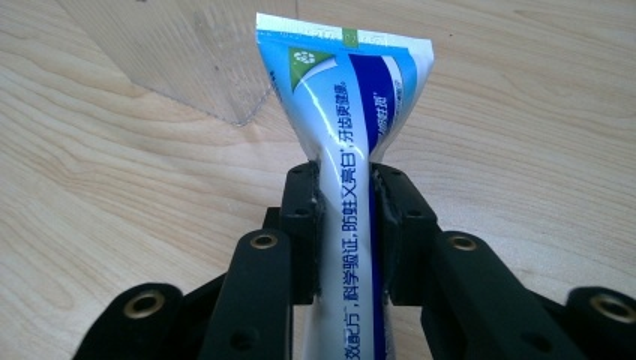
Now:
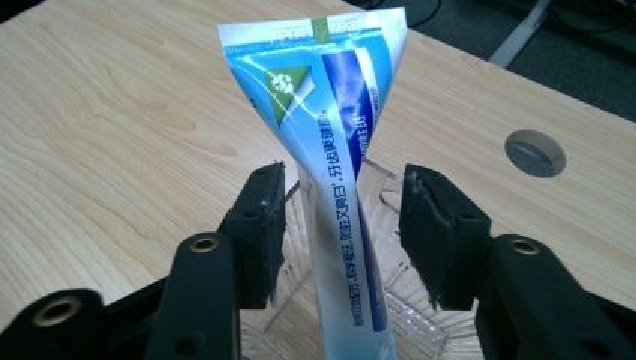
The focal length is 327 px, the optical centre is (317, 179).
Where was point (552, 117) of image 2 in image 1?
out of view
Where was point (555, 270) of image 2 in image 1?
on the gripper
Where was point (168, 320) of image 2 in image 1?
on the gripper
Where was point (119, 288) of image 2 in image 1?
[0, 76]
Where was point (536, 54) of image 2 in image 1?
out of view
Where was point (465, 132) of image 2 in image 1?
out of view
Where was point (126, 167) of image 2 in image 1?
out of view
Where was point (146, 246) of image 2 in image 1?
[24, 44]
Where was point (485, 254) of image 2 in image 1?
on the gripper
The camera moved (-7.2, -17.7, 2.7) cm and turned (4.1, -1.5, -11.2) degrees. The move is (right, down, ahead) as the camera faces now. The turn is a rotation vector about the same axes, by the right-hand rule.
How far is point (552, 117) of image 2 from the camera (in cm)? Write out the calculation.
Same point in image 1: out of view, so can't triangulate
Depth by eye ≈ 29.6 cm
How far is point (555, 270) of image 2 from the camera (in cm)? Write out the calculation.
Same point in image 1: it moves with the camera, so can't triangulate
Depth by eye ≈ 6.1 cm
